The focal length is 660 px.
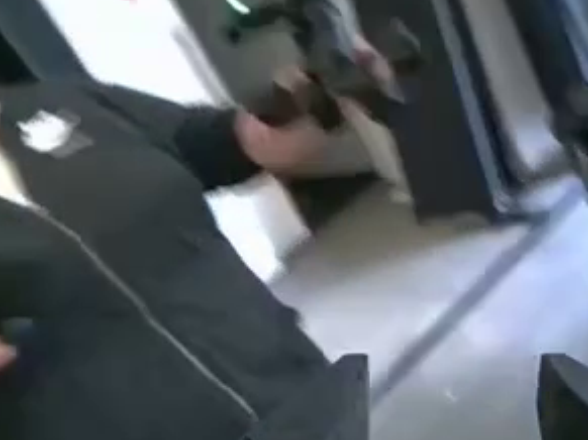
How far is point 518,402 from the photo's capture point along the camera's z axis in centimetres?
190.2

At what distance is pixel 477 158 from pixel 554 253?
2.097ft

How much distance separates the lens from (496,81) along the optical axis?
2.979 m

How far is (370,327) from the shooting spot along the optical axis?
2.806m

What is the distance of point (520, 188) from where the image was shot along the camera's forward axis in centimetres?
317.4

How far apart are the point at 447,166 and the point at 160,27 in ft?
4.984

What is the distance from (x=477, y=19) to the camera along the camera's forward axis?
2.861m

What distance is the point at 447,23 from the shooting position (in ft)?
9.002

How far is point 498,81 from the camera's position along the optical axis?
9.802ft

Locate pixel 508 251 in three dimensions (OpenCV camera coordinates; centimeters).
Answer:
(93.3, 13.4, 275.2)

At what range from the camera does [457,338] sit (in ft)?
7.839

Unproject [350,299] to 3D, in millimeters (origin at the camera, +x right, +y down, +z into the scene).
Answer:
(280, 385, 3143)

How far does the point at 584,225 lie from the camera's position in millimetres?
2595

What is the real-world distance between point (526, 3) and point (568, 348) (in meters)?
1.506

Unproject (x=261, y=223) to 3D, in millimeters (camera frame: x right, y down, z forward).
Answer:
(-176, 23, 4019)

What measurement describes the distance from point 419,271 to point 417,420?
3.422ft
